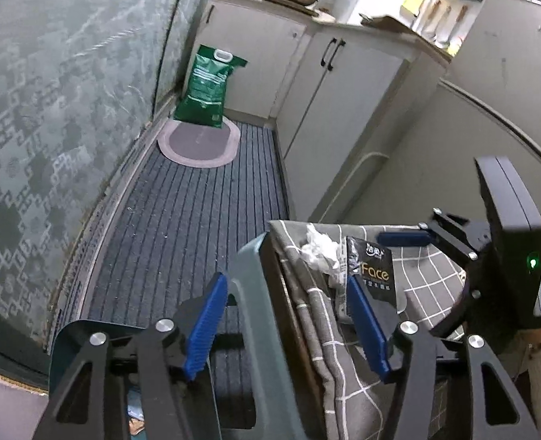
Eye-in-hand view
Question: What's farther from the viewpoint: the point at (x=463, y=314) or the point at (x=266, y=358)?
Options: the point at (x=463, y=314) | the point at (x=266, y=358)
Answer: the point at (x=266, y=358)

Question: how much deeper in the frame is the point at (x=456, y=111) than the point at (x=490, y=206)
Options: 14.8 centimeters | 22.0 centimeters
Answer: 22.0 centimeters

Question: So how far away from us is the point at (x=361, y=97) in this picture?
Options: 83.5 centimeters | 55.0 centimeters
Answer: 55.0 centimeters

